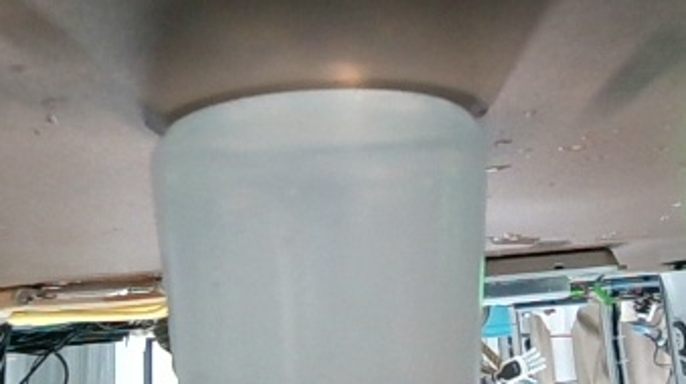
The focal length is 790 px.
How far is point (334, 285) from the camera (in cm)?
13.7
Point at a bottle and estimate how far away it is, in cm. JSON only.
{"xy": [322, 294], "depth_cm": 13.7}
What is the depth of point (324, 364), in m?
0.135
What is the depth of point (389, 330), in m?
0.138
